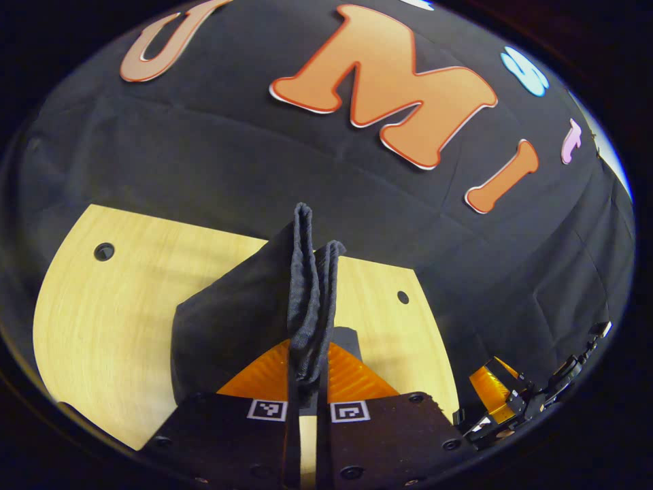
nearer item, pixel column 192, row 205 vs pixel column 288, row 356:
pixel column 288, row 356
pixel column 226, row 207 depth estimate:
47.0 cm
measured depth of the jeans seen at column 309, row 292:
13.5 cm
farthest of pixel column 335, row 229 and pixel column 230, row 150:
pixel column 335, row 229
